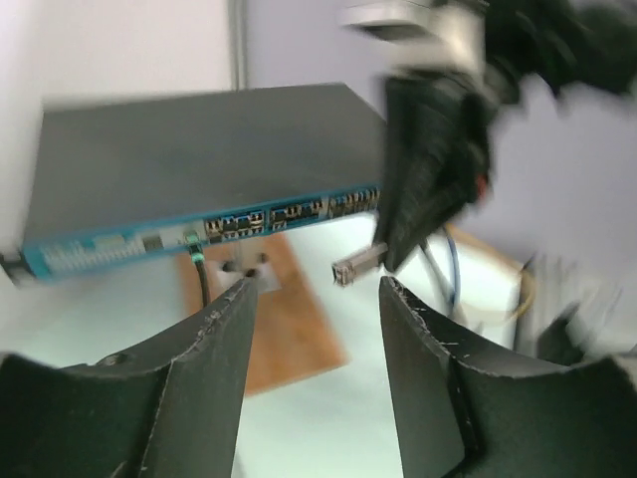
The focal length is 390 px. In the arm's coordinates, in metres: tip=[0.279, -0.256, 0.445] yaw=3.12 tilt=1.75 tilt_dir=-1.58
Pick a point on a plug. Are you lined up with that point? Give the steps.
Plug: at (356, 265)
Where the gripper would land if lowered vertically: (305, 432)
Offset right in the picture: about 0.028 m
Offset up in the picture: about 0.078 m
Picture right, in the arm's axes = (cos(yaw), sin(yaw)) = (cos(3.12), sin(3.12)) = (-1.000, 0.022)
Picture up, in the arm's axes = (-sin(yaw), cos(yaw)) = (-0.022, -1.000)
Move = offset right * picture right + offset up * picture up = 0.028 * (-1.000, 0.022) + 0.078 * (-0.022, -1.000) = (-0.030, -0.077) m
Target = tip + move = (0.279, -0.256) + (-0.030, -0.077) = (0.249, -0.333) m
Length of the move = sqrt((-0.030)^2 + (-0.077)^2) = 0.083 m
Lined up (within 0.02 m)? 0.083 >= 0.02, so no
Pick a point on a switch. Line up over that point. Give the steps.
Switch: at (199, 149)
Where the gripper would land if lowered vertically: (305, 432)
Offset right in the picture: about -0.136 m
Offset up in the picture: about 0.318 m
Picture right, in the arm's axes = (cos(yaw), sin(yaw)) = (cos(3.12), sin(3.12)) = (-1.000, 0.022)
Picture up, in the arm's axes = (-sin(yaw), cos(yaw)) = (-0.022, -1.000)
Move = offset right * picture right + offset up * picture up = -0.136 * (-1.000, 0.022) + 0.318 * (-0.022, -1.000) = (0.129, -0.321) m
Target = tip + move = (0.279, -0.256) + (0.129, -0.321) = (0.408, -0.577) m
Length of the move = sqrt(0.129^2 + (-0.321)^2) = 0.346 m
Lined up already (within 0.02 m)? 0.346 >= 0.02, so no
